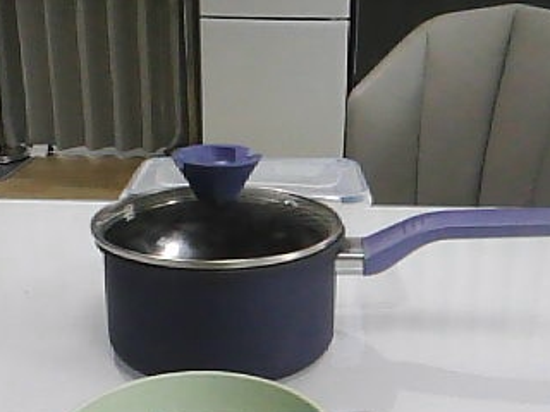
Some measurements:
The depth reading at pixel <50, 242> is 86 cm.
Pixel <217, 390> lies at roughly 46 cm from the camera.
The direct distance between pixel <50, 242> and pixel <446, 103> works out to 114 cm.
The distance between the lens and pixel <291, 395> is 44 cm.
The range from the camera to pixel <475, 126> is 182 cm.
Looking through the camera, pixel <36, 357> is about 61 cm away.
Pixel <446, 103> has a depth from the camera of 181 cm.
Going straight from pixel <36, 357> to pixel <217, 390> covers 21 cm.
